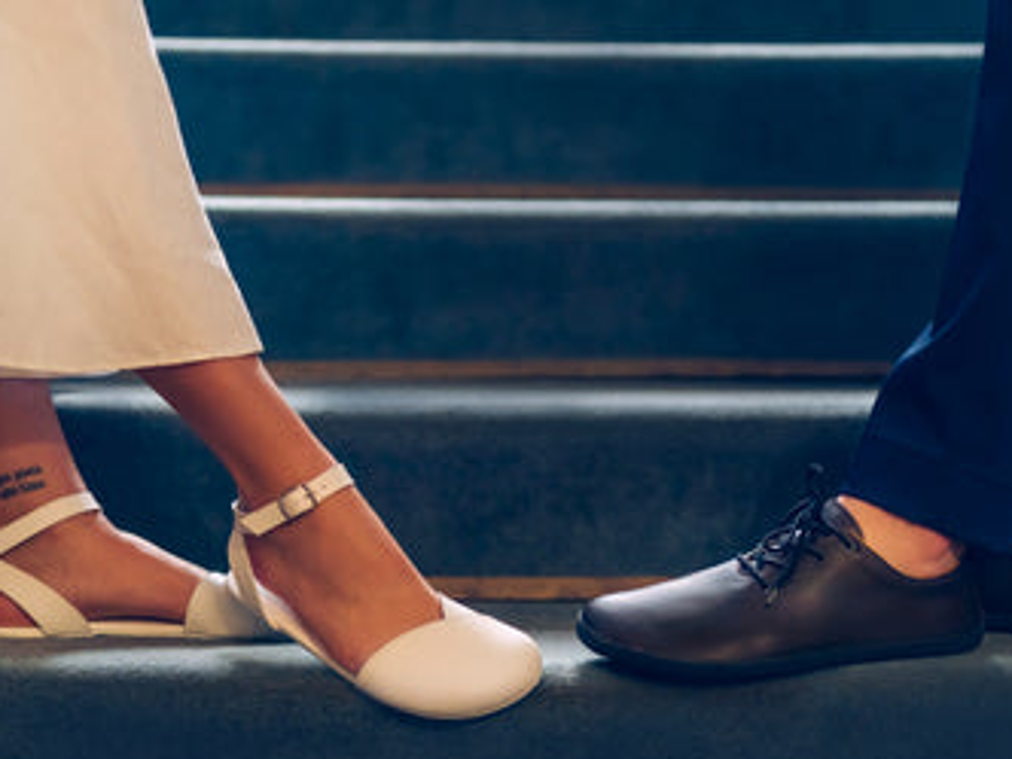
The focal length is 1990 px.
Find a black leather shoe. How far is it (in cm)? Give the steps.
Location: (784, 608)
Edges: (577, 629), (973, 592)
Span in the image = √((973 - 577)² + (629 - 592)²) = 398 px
Real span ≈ 27.1 cm
Depth = focal length × real span / span in the image = 1990 × 27.1 / 398 = 135.5 cm
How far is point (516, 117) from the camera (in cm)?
191.3
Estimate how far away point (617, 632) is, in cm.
135.0
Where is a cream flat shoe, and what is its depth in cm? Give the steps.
Location: (413, 656)
Edges: (236, 528), (513, 702)
Span in the image = √((513 - 236)² + (702 - 528)²) = 327 px
Real span ≈ 21.8 cm
Depth = focal length × real span / span in the image = 1990 × 21.8 / 327 = 132.7 cm
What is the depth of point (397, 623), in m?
1.340
